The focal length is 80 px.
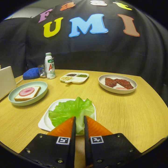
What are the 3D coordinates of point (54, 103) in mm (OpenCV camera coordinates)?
(-97, 71, 228)

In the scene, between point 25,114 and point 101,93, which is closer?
point 25,114

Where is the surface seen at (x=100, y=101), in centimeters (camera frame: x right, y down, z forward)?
(5.8, 7.2, 26.2)

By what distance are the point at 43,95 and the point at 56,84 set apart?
16.6 cm

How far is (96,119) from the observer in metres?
0.178

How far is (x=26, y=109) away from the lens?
0.194 meters

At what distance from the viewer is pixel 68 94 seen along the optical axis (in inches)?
12.53

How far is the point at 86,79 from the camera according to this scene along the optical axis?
43.6cm

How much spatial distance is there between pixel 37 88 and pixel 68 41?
55.8 cm

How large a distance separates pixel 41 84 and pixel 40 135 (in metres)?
0.356

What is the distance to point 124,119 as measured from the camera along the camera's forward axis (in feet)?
0.549

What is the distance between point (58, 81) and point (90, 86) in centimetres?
20.8

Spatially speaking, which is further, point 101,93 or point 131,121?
point 101,93

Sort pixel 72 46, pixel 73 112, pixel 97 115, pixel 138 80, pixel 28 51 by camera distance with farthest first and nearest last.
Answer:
pixel 28 51 > pixel 72 46 > pixel 138 80 > pixel 97 115 > pixel 73 112

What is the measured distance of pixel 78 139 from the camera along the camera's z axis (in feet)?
0.393

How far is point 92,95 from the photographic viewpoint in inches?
12.10

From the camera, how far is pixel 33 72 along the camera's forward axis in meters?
0.497
